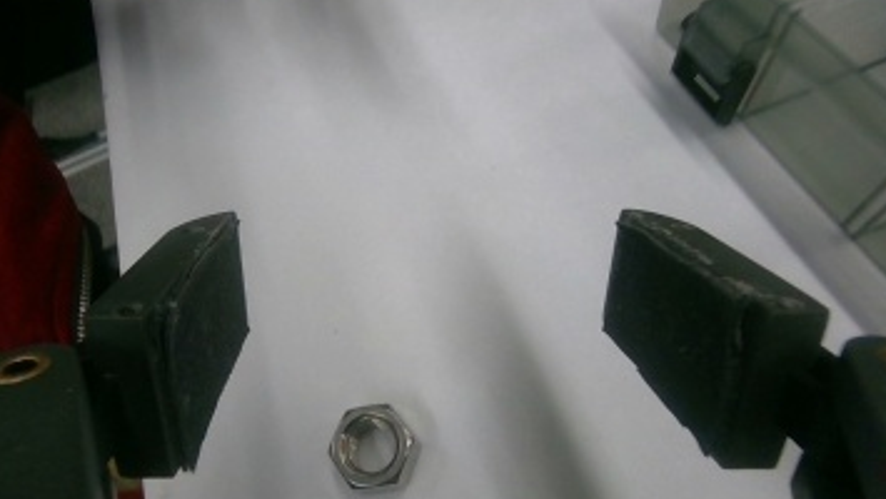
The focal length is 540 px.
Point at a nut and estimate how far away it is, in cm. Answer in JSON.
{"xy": [368, 417], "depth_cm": 14.1}
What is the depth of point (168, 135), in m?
0.22
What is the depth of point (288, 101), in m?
0.22
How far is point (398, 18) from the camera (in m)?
0.23
